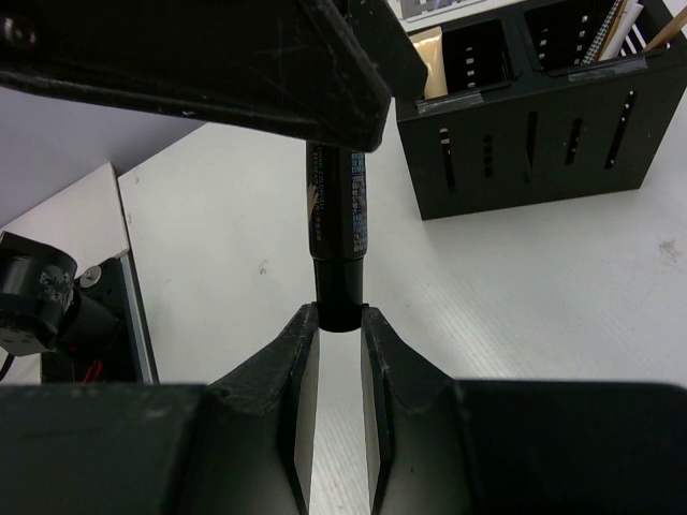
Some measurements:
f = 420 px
Given the black pencil @ (x=338, y=215) and the flat beige stick @ (x=433, y=52), the farther one from the lens is the flat beige stick.
Along the camera's viewing axis, pixel (x=520, y=246) is 36.6 cm out.
The distance between the lens and pixel (x=580, y=281) is 33.6 cm.
Looking through the camera, pixel (x=311, y=296) is about 40.5 cm away.
Measured from the camera, pixel (x=248, y=234) is 47.0 cm away.
